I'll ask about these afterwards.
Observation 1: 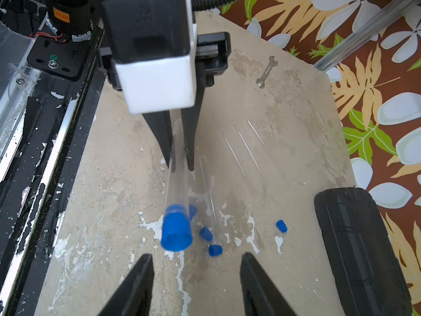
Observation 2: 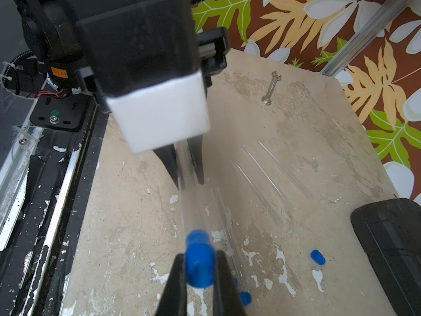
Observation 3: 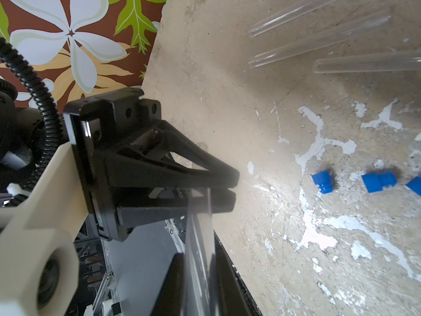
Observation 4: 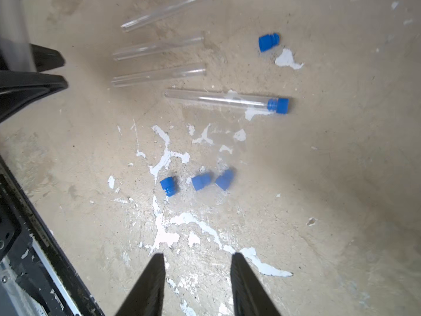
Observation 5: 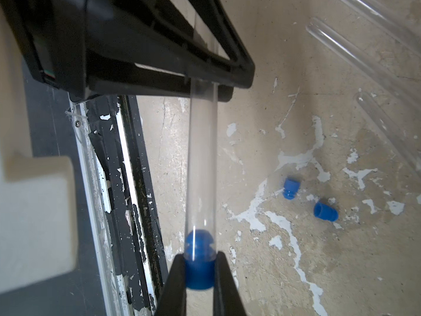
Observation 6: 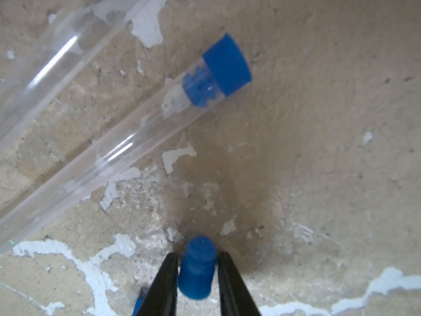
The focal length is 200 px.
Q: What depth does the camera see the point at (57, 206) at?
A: around 93 mm
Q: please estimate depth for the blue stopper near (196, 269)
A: around 87 mm
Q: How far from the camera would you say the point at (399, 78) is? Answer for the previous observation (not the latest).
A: around 221 mm
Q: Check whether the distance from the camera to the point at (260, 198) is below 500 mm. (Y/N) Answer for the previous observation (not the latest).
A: Y
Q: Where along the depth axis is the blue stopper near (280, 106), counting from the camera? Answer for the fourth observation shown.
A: around 217 mm
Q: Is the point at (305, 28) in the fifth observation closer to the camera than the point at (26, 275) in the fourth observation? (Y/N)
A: Y
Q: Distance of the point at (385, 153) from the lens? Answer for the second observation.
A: around 592 mm
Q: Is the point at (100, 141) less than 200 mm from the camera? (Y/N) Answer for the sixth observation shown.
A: Y
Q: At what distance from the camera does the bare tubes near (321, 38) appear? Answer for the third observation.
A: around 222 mm
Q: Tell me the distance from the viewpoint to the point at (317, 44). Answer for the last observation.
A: around 71 mm
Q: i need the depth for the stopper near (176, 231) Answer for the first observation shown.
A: around 97 mm
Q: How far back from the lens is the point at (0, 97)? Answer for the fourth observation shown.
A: around 136 mm
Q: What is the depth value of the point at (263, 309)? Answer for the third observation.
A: around 274 mm
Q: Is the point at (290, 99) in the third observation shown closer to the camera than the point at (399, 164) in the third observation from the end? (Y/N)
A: N
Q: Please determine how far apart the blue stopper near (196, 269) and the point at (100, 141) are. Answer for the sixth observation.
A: around 68 mm
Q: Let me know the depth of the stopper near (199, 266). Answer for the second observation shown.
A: around 85 mm
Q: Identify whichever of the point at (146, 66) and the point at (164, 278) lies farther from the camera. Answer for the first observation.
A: the point at (164, 278)
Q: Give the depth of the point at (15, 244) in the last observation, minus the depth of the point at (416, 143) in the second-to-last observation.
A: -119 mm
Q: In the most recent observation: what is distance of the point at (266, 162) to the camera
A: around 84 mm
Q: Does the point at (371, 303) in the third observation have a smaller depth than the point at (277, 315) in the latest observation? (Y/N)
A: N
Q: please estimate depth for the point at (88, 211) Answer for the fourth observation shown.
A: around 281 mm
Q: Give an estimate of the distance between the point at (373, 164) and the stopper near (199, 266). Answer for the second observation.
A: around 647 mm
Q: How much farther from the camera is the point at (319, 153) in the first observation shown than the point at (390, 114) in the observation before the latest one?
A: 350 mm
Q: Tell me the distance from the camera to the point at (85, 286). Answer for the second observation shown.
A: around 237 mm
